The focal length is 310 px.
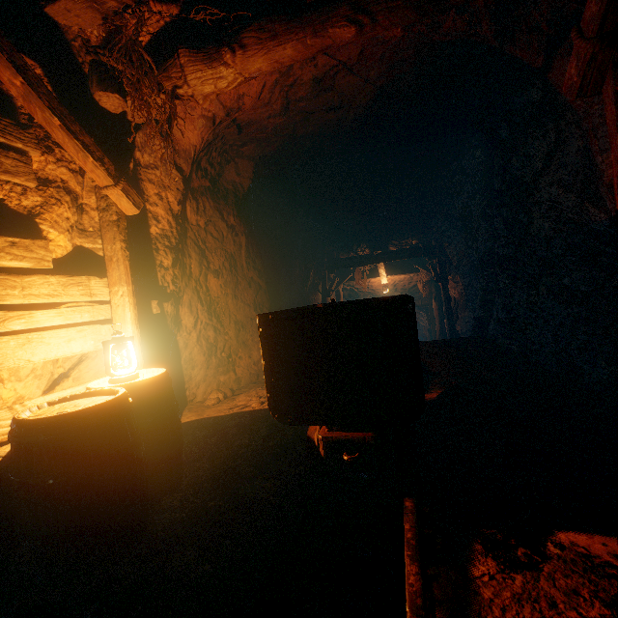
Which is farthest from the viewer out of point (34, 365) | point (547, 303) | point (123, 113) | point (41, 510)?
point (547, 303)

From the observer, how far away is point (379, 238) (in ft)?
36.8

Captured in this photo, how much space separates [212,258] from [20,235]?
3.08 m

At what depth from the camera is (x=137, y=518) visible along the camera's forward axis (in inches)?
81.2

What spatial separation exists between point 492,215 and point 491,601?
21.4 ft

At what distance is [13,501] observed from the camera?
1808mm

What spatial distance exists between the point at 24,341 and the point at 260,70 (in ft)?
10.0

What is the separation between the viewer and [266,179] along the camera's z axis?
7.38 meters

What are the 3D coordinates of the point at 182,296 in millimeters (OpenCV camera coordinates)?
(-1994, -190, 4852)

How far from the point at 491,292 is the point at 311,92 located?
495 cm

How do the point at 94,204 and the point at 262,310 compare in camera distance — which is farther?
the point at 262,310

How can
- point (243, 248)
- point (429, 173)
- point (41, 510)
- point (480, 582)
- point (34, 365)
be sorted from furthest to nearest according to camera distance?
point (429, 173), point (243, 248), point (34, 365), point (41, 510), point (480, 582)

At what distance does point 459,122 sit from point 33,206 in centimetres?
659

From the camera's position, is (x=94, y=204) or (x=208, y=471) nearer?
(x=208, y=471)

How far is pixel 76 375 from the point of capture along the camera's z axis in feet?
11.4

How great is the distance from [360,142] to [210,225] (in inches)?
134

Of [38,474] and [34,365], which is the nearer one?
[38,474]

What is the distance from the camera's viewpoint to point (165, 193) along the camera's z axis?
424cm

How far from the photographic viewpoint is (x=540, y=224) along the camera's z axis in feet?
14.5

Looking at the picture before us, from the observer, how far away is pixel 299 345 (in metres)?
2.06

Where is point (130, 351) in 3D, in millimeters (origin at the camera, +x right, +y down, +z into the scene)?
(-1606, 387, 2785)

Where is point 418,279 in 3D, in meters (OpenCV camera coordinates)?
(5.29, -1.42, 14.92)

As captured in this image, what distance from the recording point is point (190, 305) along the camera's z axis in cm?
514
